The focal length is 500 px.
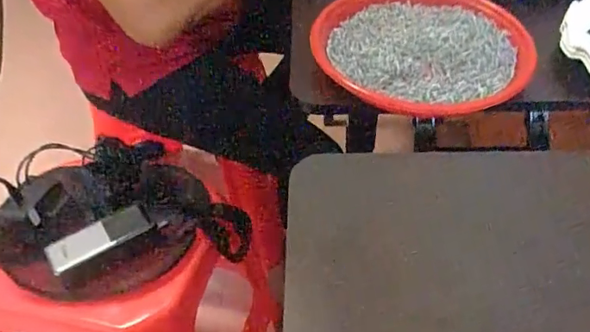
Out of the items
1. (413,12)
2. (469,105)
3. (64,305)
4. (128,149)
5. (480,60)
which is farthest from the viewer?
(128,149)

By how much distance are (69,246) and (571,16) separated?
0.683 m

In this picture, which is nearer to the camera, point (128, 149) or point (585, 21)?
point (585, 21)

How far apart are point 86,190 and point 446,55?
528mm

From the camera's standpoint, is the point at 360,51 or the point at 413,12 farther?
the point at 413,12

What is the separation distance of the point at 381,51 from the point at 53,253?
1.590ft

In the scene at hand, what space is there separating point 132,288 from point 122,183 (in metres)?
0.150

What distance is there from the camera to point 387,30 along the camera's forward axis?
580mm

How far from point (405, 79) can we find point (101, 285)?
0.484 metres

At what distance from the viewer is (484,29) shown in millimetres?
576

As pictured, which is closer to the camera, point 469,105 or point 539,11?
point 469,105

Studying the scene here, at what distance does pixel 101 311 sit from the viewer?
2.257ft

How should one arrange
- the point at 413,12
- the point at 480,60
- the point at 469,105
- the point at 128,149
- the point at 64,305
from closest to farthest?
1. the point at 469,105
2. the point at 480,60
3. the point at 413,12
4. the point at 64,305
5. the point at 128,149

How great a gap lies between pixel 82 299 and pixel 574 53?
26.54 inches

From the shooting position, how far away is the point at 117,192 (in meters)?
0.752

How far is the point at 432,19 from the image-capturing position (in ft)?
1.968

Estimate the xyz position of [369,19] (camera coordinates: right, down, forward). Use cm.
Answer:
(9.4, -18.3, 60.7)

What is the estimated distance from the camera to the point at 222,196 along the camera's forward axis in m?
0.772

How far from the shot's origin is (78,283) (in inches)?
27.71

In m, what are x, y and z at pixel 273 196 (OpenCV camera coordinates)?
(-0.030, 0.043, 0.748)

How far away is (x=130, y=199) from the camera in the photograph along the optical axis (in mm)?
755

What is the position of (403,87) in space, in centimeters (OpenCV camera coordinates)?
(11.5, -8.3, 51.5)

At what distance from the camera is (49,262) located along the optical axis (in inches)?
26.72
